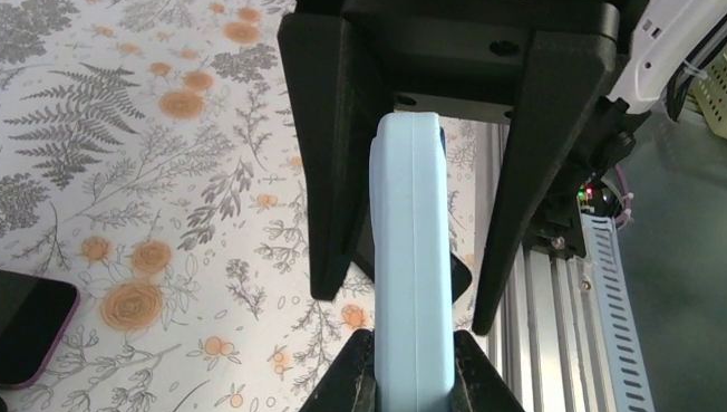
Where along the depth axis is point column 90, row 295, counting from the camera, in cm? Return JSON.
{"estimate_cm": 36.1}
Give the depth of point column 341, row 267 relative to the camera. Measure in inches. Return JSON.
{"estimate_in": 5.9}
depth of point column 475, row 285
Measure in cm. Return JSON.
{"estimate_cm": 44.7}
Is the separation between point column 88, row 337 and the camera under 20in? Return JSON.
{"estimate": true}
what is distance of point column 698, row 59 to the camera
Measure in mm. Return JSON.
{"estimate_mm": 383}
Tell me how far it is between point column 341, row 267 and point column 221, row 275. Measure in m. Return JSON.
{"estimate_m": 0.269}
